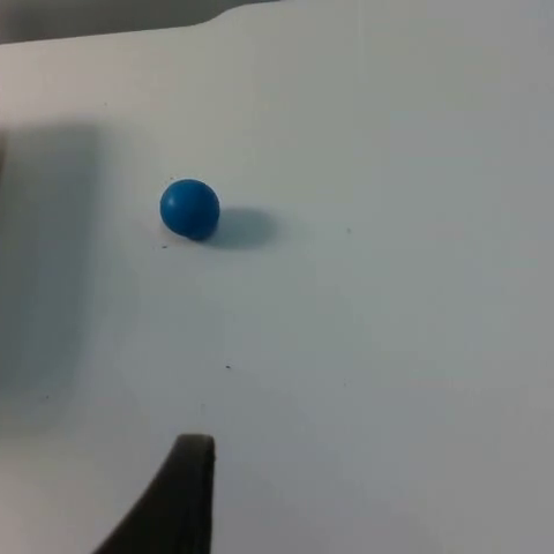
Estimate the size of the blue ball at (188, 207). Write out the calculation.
Real size ≈ 4.4 cm
Edges: (163, 194), (217, 222)
Size in the image = √((217 − 163)² + (222 − 194)²) = 61 px
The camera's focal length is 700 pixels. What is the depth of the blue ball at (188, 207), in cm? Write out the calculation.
Distance from the camera = focal length × real size ÷ size in the image = 700 × 4.4 ÷ 61 = 50.5 cm
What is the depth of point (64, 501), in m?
0.405
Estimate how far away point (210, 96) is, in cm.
64.4
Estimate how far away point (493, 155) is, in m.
0.556
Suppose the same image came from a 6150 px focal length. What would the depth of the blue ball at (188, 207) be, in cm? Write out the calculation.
Distance from the camera = focal length × real size ÷ size in the image = 6150 × 4.4 ÷ 61 = 443.6 cm
